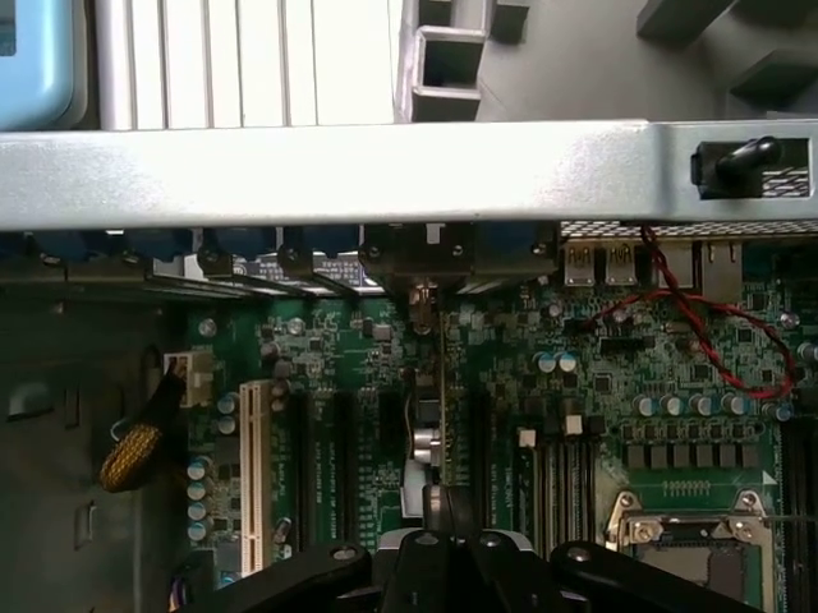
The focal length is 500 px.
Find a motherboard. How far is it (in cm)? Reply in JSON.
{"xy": [603, 433], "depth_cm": 23.1}
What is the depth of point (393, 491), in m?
0.23
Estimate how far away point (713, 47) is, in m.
0.25
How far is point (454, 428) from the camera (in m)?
0.23
